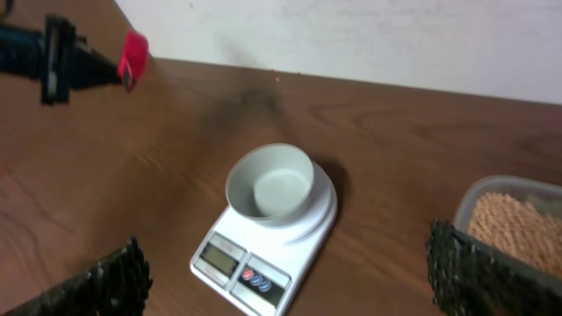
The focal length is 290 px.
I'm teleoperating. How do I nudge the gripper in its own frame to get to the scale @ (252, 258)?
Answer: 3.5 centimeters left, 20.4 centimeters down and 21.0 centimeters forward.
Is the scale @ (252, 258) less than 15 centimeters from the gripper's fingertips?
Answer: No.
